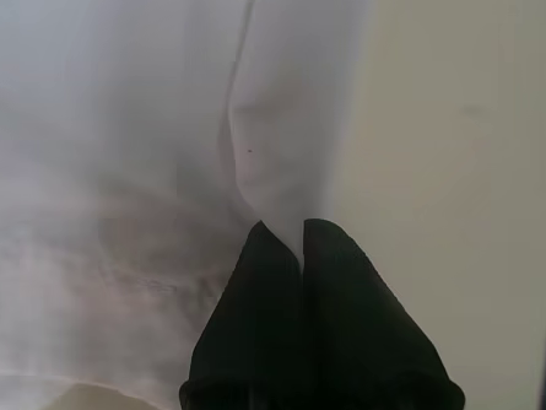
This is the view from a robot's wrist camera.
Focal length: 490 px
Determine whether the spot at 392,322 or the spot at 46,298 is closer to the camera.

the spot at 392,322

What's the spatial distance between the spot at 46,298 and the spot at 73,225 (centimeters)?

approximately 1.4 centimetres

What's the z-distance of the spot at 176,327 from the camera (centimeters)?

approximately 8.7 centimetres

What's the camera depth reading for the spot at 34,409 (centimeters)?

approximately 8.7 centimetres

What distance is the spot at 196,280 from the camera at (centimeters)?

approximately 9.0 centimetres

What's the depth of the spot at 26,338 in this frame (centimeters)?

approximately 8.6 centimetres

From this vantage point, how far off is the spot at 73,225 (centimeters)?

approximately 9.1 centimetres

